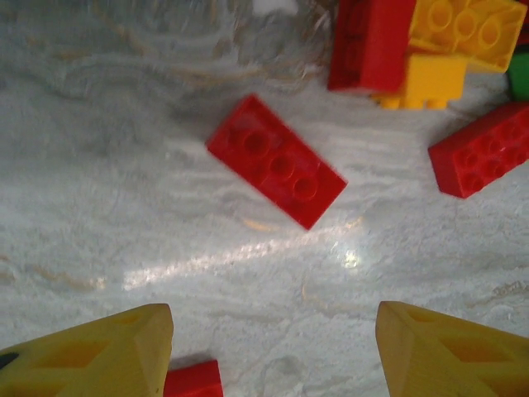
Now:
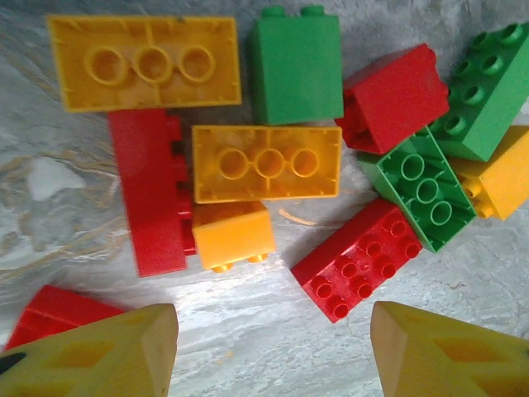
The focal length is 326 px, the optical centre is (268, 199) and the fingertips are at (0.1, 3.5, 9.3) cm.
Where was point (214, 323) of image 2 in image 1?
[357, 183]
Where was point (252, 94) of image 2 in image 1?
out of view
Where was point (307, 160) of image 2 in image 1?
[491, 32]
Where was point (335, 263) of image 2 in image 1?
[480, 140]
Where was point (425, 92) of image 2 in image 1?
out of view
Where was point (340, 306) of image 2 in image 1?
[478, 180]
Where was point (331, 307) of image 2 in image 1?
[471, 179]
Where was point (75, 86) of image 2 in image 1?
out of view
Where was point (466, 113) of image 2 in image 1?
out of view
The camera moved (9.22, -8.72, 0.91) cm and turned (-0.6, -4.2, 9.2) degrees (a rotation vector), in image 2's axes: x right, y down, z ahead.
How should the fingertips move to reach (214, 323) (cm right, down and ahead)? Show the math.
Same point in image 1: (357, 183)
Lens distortion: small
With the camera's turn undone = (357, 183) rotated by (0.6, 4.2, -9.2) degrees = (379, 163)
Disparity in x = 379 - 214 = 165 px
Pixels from centre = 379 - 268 = 111 px
Depth = (focal length * move right - pixels from centre * move ahead) / disparity = (326 * 9.22 - 111 * 0.91) / 165 = (3005.72 - 101.01) / 165 = 2904.71 / 165 = 17.6 cm
Right of the camera = (x - centre x) * depth / focal length = (214 - 268) * 17.6 / 326 = -2.9 cm
Down from the camera = (y - centre y) * depth / focal length = (323 - 199) * 17.6 / 326 = 6.7 cm
From the fingertips = (right, down, depth) - fingertips = (-2.9, 6.7, 17.6) - (0.1, 3.5, 9.3) = (-3.0, 3.2, 8.3) cm
If I closed now, would that point be between the fingertips? no
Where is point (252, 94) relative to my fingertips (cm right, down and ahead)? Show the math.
Same point in image 1: out of view, so can't triangulate
Depth: about 14.4 cm
Right of the camera = (x - centre x) * depth / focal length = (252 - 268) * 14.4 / 326 = -0.7 cm
Down from the camera = (y - centre y) * depth / focal length = (94 - 199) * 14.4 / 326 = -4.6 cm
From the fingertips = (right, down, depth) - fingertips = (-0.7, -4.6, 14.4) - (0.1, 3.5, 9.3) = (-0.8, -8.1, 5.1) cm
If I closed now, would that point be between the fingertips? no
